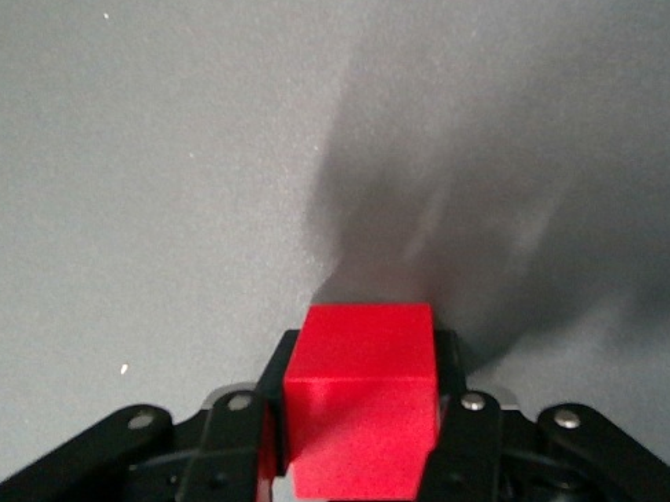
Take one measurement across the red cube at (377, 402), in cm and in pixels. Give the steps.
Real size ≈ 3.4 cm
Edge pixels: (285, 402), (436, 402)
Apparent size = 436 - 285 = 151 px
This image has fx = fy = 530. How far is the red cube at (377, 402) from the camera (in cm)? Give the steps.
Depth = focal length × real size / apparent size = 530 × 3.4 / 151 = 11.9 cm
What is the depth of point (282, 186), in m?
0.149
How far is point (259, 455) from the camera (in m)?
0.095
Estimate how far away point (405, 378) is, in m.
0.118
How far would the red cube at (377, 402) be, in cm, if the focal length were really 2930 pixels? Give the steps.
Depth = focal length × real size / apparent size = 2930 × 3.4 / 151 = 66.0 cm
